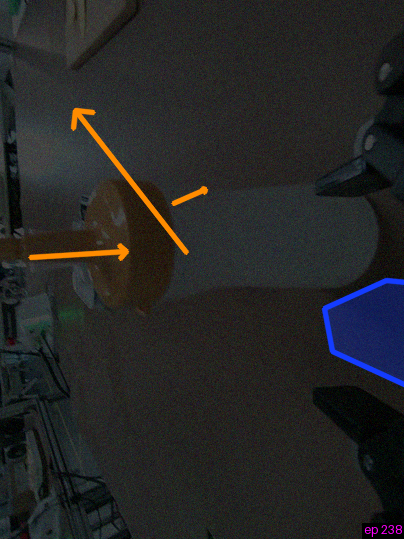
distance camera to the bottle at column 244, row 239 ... 0.144 meters
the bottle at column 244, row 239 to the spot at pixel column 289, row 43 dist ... 0.186 meters
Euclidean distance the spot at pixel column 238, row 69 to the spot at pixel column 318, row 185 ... 0.200 meters
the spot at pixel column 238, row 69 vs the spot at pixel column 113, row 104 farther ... the spot at pixel column 113, row 104
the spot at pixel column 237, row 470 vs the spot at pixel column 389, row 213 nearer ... the spot at pixel column 389, row 213
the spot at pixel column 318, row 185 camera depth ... 0.141 meters
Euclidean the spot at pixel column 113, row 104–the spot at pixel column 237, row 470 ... 0.543 meters
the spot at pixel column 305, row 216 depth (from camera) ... 0.170 meters
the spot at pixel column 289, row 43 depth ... 0.239 meters
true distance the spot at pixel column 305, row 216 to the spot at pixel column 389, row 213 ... 0.060 meters
